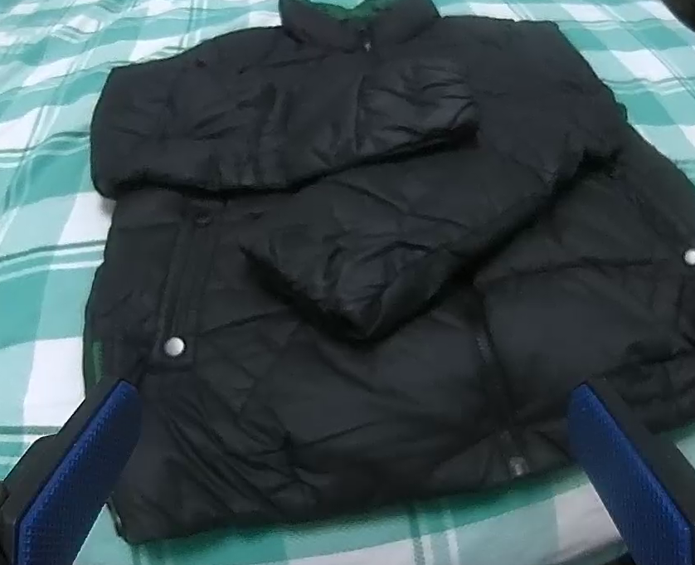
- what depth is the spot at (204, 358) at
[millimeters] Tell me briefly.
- The z-distance from the camera to the spot at (204, 358) is 324 millimeters.
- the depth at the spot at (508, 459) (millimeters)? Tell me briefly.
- The distance from the camera to the spot at (508, 459) is 292 millimeters.
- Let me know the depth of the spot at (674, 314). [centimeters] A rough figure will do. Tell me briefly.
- Looking through the camera, the spot at (674, 314) is about 32 centimeters away.
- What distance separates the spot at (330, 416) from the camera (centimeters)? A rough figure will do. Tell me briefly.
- Relative to the camera, the spot at (330, 416) sits at a depth of 29 centimeters.
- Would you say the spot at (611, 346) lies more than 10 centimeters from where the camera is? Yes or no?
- yes
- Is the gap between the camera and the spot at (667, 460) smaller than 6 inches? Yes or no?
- yes
